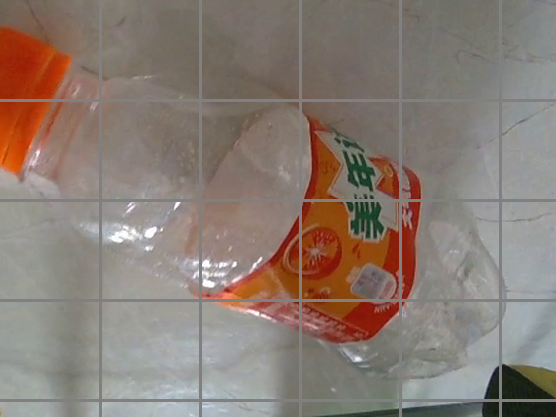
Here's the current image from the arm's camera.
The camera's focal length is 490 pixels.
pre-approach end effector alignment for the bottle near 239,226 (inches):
0.0 to the left; 0.9 up
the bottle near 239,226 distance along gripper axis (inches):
1.0
